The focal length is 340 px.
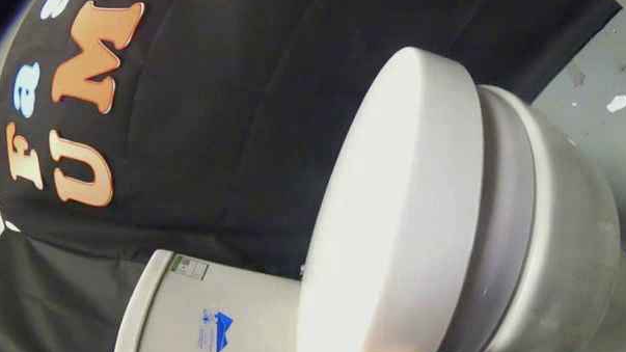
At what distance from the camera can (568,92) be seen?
18.13 inches

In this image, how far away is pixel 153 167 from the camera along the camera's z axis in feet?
3.425

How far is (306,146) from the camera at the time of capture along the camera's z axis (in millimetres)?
960

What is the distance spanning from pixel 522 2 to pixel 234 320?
97.6 cm

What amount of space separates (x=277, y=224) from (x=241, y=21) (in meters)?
0.747

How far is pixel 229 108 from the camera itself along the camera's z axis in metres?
0.905

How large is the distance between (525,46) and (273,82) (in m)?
0.643

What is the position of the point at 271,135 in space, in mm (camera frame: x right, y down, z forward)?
(-121, -129, 946)

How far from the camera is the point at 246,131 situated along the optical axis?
0.945 metres

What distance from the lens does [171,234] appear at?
1249mm

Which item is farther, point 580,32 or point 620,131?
point 580,32

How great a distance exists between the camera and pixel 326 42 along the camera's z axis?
77.6 cm

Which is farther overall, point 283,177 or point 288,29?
point 283,177

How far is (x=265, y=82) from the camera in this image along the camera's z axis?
0.853m

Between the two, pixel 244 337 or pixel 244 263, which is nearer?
pixel 244 337

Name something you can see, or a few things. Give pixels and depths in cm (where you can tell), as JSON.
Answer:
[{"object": "cistern", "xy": [213, 351], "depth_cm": 42.9}, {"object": "seat", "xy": [498, 226]}]

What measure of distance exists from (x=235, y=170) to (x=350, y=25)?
0.566m

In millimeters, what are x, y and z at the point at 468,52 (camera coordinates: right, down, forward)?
(349, -369, 736)
